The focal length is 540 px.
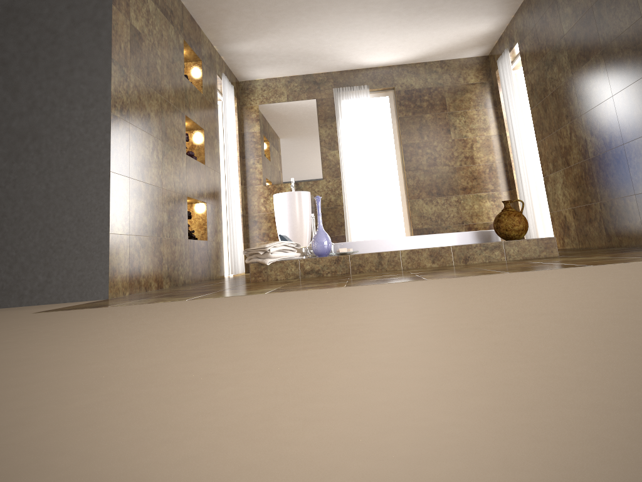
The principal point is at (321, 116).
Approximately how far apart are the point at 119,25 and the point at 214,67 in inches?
97.3

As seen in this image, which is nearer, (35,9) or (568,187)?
(35,9)

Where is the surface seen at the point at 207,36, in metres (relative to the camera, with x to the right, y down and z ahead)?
(-1.22, -0.85, 5.80)

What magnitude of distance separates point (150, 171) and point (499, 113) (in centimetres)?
465

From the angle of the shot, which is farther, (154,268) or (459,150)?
(459,150)

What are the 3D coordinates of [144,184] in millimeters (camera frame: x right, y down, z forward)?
(-1196, 464, 3673)

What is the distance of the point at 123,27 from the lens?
3588 mm

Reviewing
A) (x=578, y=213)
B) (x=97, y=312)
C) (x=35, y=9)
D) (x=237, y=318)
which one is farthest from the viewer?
(x=578, y=213)

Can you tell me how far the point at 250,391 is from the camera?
1.89 feet

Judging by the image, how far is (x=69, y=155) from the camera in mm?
3219

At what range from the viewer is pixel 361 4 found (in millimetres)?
5356

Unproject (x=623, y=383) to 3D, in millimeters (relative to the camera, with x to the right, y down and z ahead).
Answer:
(270, 238, 484)

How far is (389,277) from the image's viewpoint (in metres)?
2.65

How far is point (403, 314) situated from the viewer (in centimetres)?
113

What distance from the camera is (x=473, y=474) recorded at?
1.05 ft

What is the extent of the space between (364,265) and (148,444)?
127 inches

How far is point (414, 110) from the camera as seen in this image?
277 inches

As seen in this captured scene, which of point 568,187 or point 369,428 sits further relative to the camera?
point 568,187

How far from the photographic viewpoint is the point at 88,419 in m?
0.52

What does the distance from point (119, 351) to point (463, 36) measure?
599 cm

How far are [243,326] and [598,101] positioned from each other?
3.81 metres

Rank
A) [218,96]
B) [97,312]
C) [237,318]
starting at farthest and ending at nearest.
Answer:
[218,96], [97,312], [237,318]

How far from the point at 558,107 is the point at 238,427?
505 centimetres
